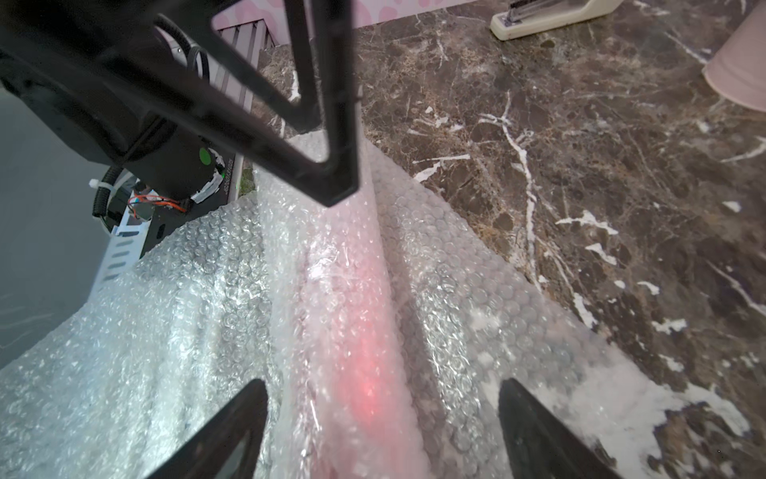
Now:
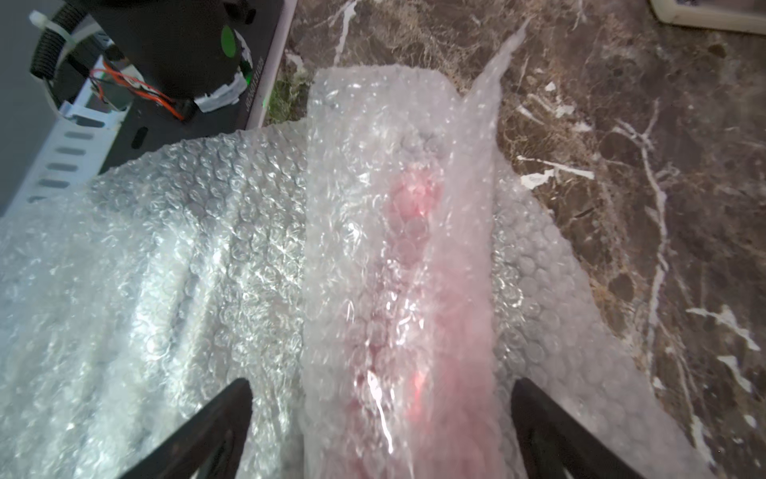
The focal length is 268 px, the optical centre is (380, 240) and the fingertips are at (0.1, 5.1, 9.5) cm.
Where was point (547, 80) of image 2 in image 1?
[426, 106]
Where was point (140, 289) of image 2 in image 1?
[171, 316]
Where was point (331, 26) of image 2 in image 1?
[273, 125]
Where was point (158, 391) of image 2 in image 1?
[190, 374]
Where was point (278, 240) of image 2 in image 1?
[255, 265]
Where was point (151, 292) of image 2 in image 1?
[178, 316]
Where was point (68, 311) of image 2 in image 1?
[131, 344]
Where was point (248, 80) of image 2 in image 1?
[223, 175]
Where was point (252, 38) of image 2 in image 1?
[221, 150]
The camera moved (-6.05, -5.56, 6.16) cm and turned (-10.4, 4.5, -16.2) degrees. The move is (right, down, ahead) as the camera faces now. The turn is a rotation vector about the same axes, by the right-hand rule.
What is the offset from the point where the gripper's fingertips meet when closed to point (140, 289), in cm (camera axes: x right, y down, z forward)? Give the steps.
Match in image 1: (171, 316)
Lens distortion: small
With the camera's turn undone = (171, 316) rotated by (10.4, -4.5, 16.2) degrees = (132, 203)
Shift in y = 203 - 289 = -86 px
Pixels from centre = 203 - 240 = -37 px
Depth = (focal length * move down - pixels from centre * move ahead) / shift = (268 * (-5.56) - (-37) * 6.16) / (-86) = (-1490.08 - (-227.92)) / (-86) = -1262.16 / (-86) = 14.7 cm
Right of the camera ~ -13.2 cm
Down from the camera ~ 2.5 cm
Offset = (right, down, depth) - fingertips = (-13.2, 2.5, 14.7) - (0.1, 5.1, 9.5) = (-13.3, -2.6, 5.2) cm
Between the fingers? no
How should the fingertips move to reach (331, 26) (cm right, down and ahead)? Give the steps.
Match in image 1: (273, 125)
Lens distortion: small
With the camera's turn undone = (273, 125) rotated by (10.4, -4.5, 16.2) degrees = (284, 23)
Shift in x = 284 - 331 = -47 px
Pixels from centre = 284 - 380 = -96 px
Depth = (focal length * move right - pixels from centre * move ahead) / shift = (268 * (-6.05) - (-96) * 6.16) / (-47) = (-1621.4 - (-591.36)) / (-47) = -1030.04 / (-47) = 21.9 cm
Right of the camera ~ -4.0 cm
Down from the camera ~ -16.3 cm
Offset = (right, down, depth) - fingertips = (-4.0, -16.3, 21.9) - (0.1, 5.1, 9.5) = (-4.1, -21.4, 12.4) cm
Between the fingers? no
